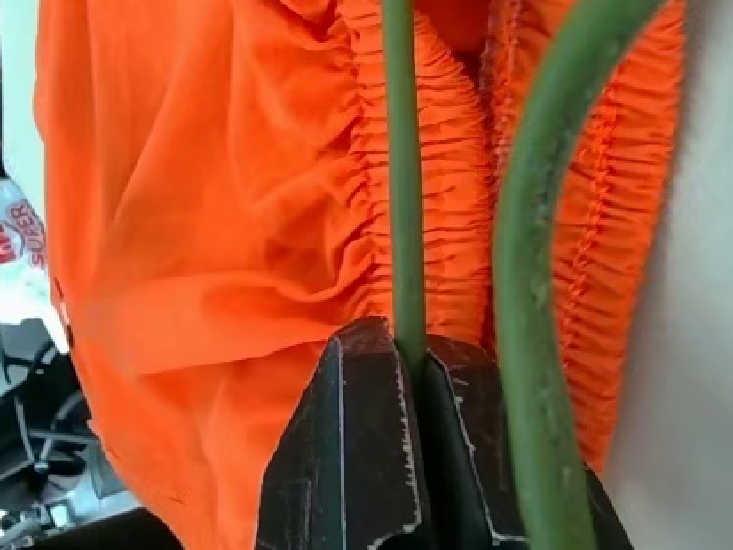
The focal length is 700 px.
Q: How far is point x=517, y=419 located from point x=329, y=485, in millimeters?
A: Going straight from point x=517, y=419 to point x=329, y=485 covers 18 millimeters.
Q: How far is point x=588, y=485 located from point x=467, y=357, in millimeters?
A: Going straight from point x=588, y=485 to point x=467, y=357 covers 20 millimeters.
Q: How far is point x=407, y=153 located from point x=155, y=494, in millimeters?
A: Going straight from point x=407, y=153 to point x=155, y=494 covers 165 millimeters.
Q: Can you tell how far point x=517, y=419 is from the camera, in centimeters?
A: Point x=517, y=419 sits 6.3 centimeters from the camera.
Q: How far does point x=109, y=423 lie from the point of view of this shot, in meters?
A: Point x=109, y=423 sits 0.230 meters from the camera.
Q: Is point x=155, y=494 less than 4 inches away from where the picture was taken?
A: nope
